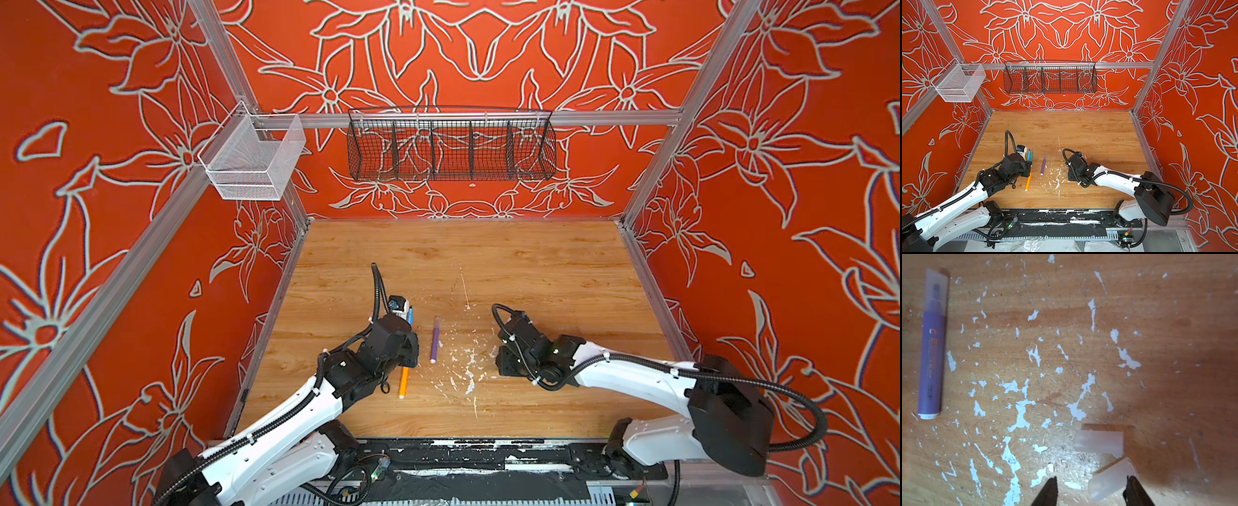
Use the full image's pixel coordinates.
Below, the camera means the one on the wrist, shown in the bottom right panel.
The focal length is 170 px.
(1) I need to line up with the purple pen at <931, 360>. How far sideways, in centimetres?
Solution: left 15 centimetres
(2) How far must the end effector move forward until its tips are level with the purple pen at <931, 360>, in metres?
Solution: about 0.10 metres
